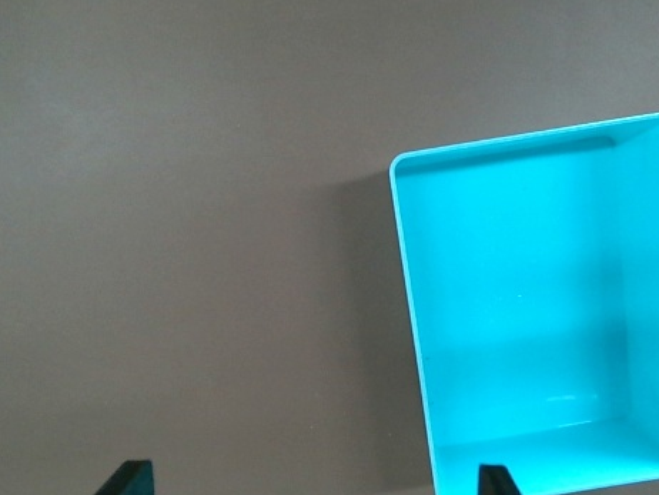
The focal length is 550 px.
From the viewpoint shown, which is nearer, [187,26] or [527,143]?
[527,143]

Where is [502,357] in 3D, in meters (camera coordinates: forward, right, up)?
(0.558, 0.180, -0.114)

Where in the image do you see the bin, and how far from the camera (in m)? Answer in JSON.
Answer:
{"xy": [539, 303], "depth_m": 0.550}

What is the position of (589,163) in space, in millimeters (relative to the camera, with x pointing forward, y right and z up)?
(530, 255, 82)

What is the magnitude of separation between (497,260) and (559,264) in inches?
2.54

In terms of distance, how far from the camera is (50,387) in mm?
574

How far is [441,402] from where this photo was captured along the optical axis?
1.856 feet

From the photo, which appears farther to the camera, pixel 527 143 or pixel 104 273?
pixel 104 273

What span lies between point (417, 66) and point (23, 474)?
58.4 cm

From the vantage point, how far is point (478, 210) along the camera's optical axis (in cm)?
54.0

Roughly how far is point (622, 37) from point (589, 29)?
3.3 centimetres

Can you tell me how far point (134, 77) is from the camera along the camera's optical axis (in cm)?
53.4

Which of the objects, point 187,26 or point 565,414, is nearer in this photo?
point 187,26

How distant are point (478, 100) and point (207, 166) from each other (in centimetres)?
26.7

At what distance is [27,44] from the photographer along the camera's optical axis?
1.748ft

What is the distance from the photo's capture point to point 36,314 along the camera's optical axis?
565 mm

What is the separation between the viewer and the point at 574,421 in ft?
1.85

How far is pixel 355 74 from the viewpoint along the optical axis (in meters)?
0.53
